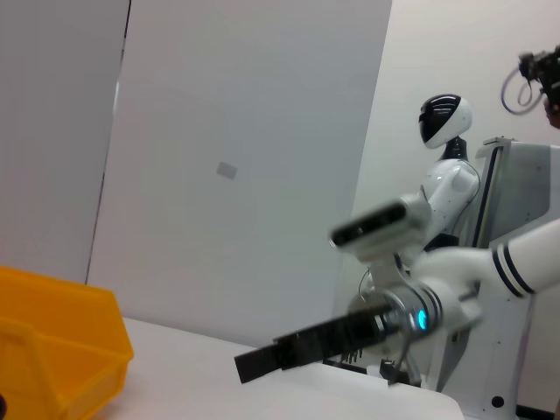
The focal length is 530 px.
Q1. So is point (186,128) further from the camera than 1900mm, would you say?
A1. No

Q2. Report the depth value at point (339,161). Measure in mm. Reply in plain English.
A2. Depth: 814mm.

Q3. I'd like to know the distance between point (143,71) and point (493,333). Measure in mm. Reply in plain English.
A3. About 1677mm.

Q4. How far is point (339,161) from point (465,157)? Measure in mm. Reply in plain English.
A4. Close to 1367mm.

